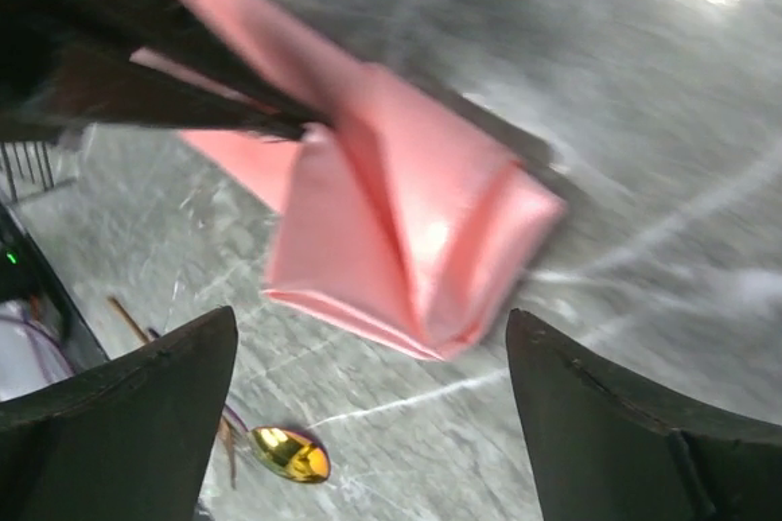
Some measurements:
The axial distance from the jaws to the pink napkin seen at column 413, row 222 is 4.2 cm.
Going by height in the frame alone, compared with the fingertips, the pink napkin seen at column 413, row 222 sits higher.
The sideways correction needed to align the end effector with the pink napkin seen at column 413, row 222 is 1.4 cm to the right.
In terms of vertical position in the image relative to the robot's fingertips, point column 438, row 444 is further down.
